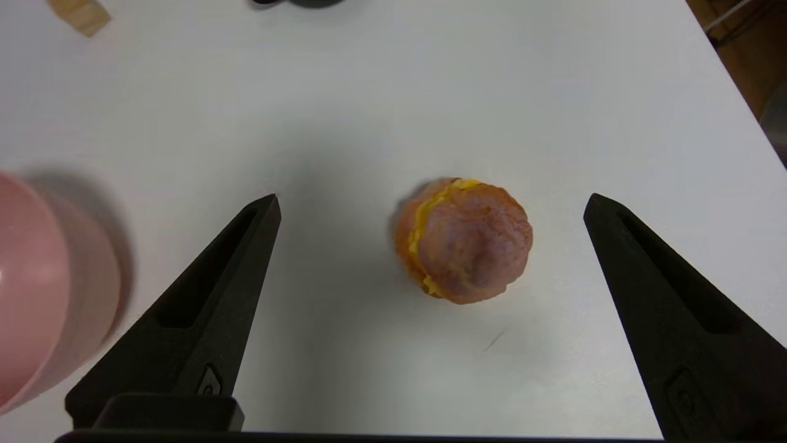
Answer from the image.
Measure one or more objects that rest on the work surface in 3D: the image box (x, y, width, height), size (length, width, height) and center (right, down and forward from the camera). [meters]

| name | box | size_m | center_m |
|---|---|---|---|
| small brown sandwich toy | [395, 178, 138, 127] | [0.070, 0.068, 0.062] | [0.039, 0.012, 0.235] |

